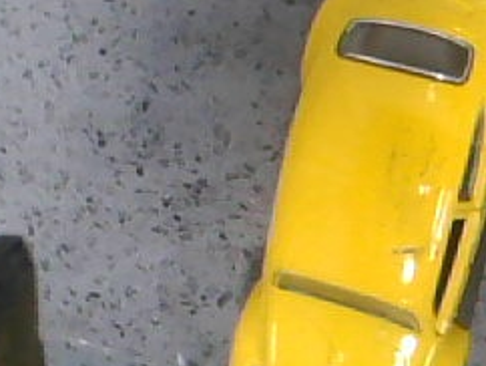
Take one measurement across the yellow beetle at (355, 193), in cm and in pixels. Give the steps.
Actual size ≈ 4.0 cm
Edges: (283, 175), (485, 225)
Apparent size = √((485 − 283)² + (225 − 175)²) = 208 px
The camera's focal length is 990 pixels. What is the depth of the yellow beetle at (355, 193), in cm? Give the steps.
Depth = focal length × actual size / apparent size = 990 × 4.0 / 208 = 19.0 cm
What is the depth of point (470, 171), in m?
0.188
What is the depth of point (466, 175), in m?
0.187
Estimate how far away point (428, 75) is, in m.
0.184
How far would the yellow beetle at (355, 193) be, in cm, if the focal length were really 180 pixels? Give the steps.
Depth = focal length × actual size / apparent size = 180 × 4.0 / 208 = 3.5 cm
